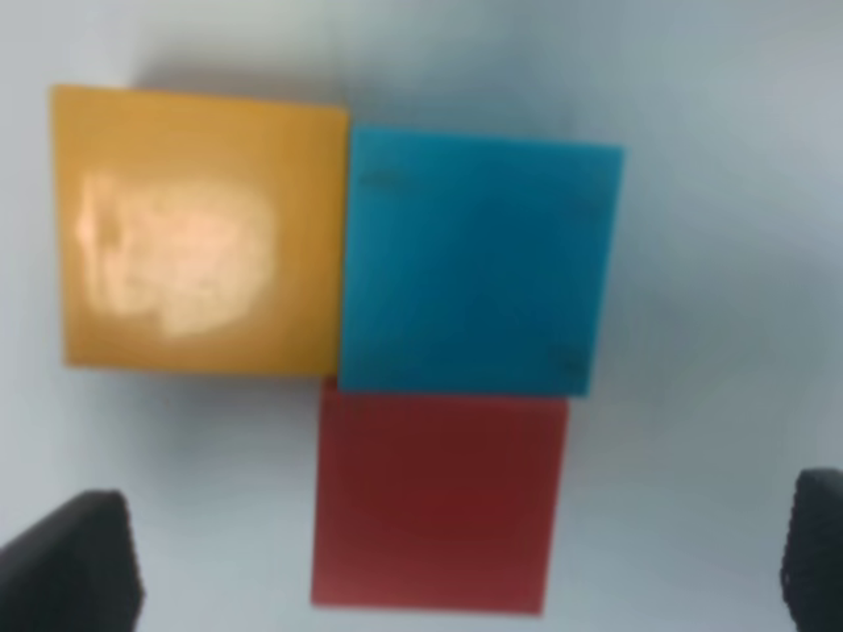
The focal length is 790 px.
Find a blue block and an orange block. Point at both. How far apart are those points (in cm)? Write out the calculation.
Blue block: pixel (474, 263), depth ≈ 12.2 cm
Orange block: pixel (199, 231), depth ≈ 12.1 cm
Difference in the image plane ≈ 4.2 cm
Depth difference = 12.2 - 12.1 = 0.1 cm
Total distance = √(difference in the image plane² + depth difference²) = √(4.2² + 0.1²) = 4.2 cm
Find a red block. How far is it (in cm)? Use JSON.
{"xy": [435, 500], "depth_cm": 13.5}
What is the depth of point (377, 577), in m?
0.14
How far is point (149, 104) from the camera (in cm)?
11.6
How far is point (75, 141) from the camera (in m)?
0.12
